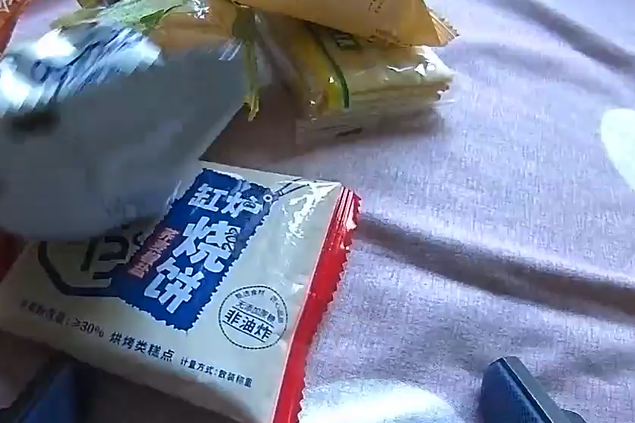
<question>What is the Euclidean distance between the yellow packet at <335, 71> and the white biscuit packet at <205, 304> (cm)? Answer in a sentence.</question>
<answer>The yellow packet at <335, 71> and the white biscuit packet at <205, 304> sit about 9 cm from each other.</answer>
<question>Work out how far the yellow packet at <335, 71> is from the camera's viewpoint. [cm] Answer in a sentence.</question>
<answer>Seen from the camera, the yellow packet at <335, 71> lies at a depth of 15 cm.</answer>
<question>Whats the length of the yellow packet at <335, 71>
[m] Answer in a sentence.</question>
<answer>Tip to tip, the yellow packet at <335, 71> measures about 0.06 m.</answer>
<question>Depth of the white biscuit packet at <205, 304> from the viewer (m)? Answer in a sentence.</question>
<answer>In camera coordinates, the white biscuit packet at <205, 304> has a depth of 0.10 m.</answer>
